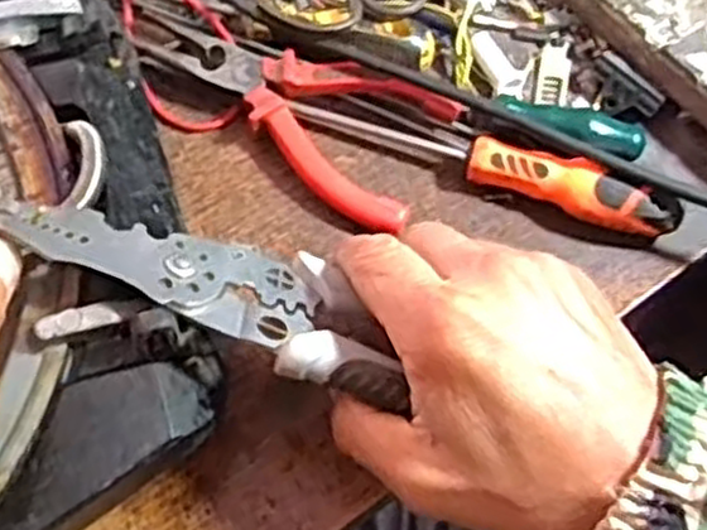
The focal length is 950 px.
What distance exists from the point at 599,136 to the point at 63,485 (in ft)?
0.866

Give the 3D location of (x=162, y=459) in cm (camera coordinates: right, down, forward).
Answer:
(-6.3, 6.4, 31.3)

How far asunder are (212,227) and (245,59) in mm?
78

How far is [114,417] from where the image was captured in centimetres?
31.3

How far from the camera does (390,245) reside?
0.326 meters

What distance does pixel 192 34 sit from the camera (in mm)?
433

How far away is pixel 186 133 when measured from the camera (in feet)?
1.396

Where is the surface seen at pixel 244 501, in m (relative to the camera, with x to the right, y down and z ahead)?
(-0.041, 0.090, 0.359)

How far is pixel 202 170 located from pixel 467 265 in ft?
0.508

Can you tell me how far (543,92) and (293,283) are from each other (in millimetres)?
182

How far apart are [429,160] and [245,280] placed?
0.133m

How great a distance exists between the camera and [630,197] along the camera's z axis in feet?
1.303

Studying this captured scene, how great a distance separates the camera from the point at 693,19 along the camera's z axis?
43.9 cm

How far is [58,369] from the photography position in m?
0.314

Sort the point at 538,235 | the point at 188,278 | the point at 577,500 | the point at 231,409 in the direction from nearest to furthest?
1. the point at 577,500
2. the point at 188,278
3. the point at 231,409
4. the point at 538,235

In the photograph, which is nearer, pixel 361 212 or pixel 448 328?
pixel 448 328

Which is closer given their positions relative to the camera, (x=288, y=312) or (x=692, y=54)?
(x=288, y=312)

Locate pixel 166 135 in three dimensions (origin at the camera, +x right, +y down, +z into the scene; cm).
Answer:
(-8.3, -5.8, 42.3)

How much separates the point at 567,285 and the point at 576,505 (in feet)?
0.236

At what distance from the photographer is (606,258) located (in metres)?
0.413

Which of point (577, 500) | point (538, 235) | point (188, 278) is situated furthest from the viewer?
point (538, 235)

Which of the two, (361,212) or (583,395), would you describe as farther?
(361,212)

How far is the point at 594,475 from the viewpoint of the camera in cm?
28.7
